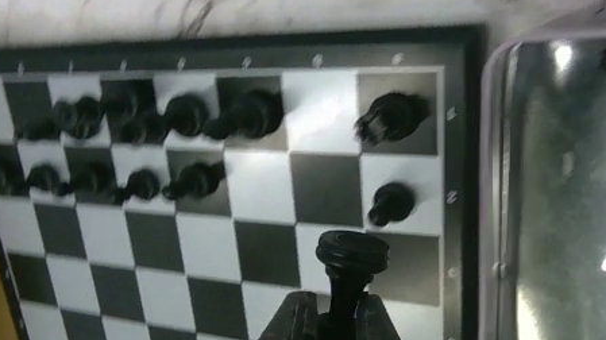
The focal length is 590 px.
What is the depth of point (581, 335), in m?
0.239
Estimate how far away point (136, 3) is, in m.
0.264
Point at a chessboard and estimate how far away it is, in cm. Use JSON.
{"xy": [173, 157], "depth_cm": 26.5}
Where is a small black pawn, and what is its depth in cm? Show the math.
Location: (196, 182)
Edges: (171, 182), (223, 177)
Size in pixels = sqrt((223 - 171)^2 + (182 - 177)^2) = 52 px
Actual size ≈ 2.3 cm
Distance = focal length * actual size / size in pixels = 590 * 2.3 / 52 = 26.1 cm
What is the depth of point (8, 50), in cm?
28.0
